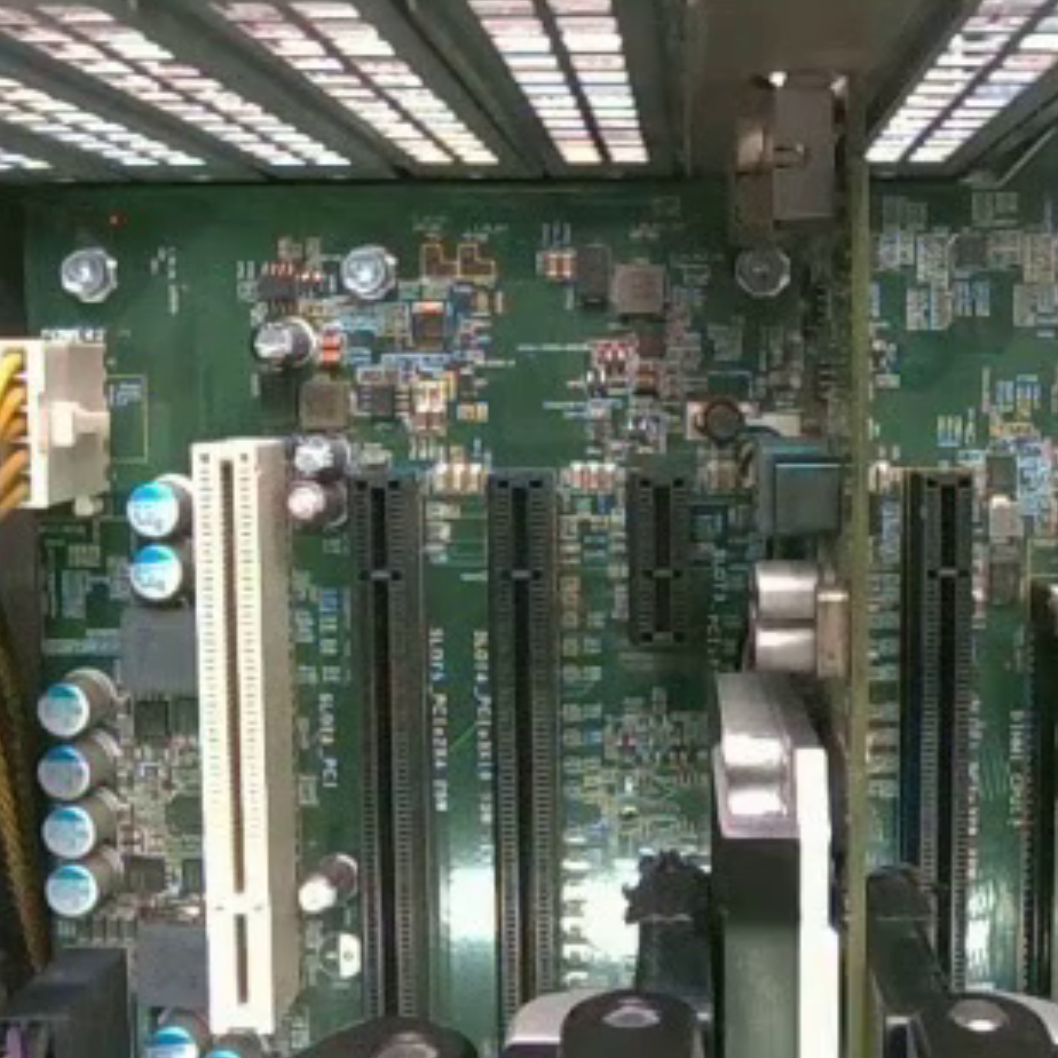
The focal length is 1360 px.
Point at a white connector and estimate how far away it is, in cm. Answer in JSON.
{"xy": [63, 369], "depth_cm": 18.8}
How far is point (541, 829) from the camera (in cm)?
20.7
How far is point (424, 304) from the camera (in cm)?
20.3
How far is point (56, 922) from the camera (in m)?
0.206
